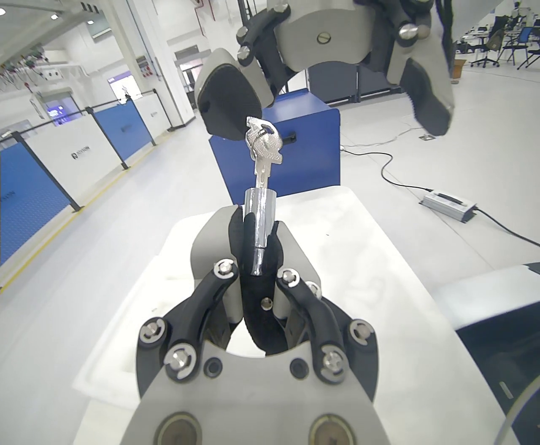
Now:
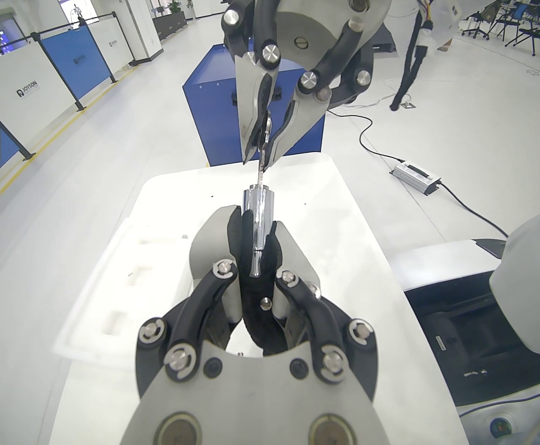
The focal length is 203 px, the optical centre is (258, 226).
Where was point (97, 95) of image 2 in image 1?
[140, 156]
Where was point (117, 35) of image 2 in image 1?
[158, 107]
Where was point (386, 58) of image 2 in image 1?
[398, 98]
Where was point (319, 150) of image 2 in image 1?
[338, 183]
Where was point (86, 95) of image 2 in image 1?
[131, 157]
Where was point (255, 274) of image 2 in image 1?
[256, 272]
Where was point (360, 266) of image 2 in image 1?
[395, 297]
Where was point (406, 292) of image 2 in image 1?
[458, 331]
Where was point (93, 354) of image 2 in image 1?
[110, 391]
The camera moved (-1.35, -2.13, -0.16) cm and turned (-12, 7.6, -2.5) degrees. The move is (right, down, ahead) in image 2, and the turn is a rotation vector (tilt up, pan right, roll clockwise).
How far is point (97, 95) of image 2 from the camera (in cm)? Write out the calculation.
Match in image 1: (140, 156)
Lens distortion: too large to triangulate
Depth by eye ≈ 376.1 cm
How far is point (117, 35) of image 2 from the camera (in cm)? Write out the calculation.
Match in image 1: (158, 107)
Lens distortion: too large to triangulate
Depth by eye ≈ 422.6 cm
